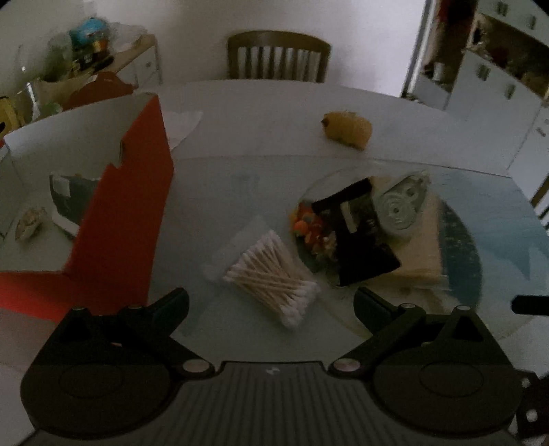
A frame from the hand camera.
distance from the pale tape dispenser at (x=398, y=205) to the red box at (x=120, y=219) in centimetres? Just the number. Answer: 22.8
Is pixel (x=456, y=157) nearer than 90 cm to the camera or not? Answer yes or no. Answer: yes
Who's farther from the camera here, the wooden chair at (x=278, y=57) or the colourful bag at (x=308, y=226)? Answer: wooden chair
